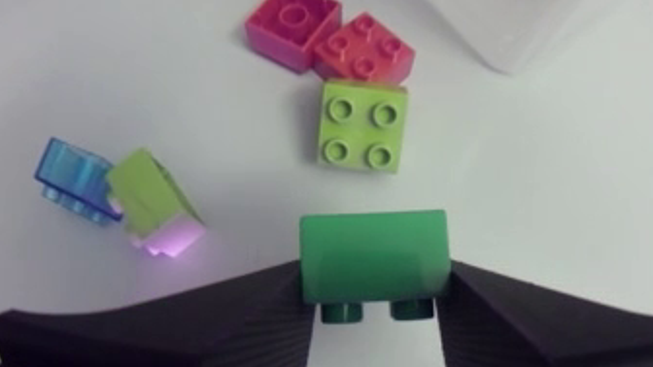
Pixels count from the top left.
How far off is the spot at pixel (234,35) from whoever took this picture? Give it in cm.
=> 20.7 centimeters
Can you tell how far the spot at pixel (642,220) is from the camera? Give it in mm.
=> 170 millimeters
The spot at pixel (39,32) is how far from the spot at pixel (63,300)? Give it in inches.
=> 6.2 inches
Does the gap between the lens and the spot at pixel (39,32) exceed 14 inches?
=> no
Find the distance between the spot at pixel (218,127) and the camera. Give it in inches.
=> 7.5 inches
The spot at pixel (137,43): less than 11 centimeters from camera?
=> no
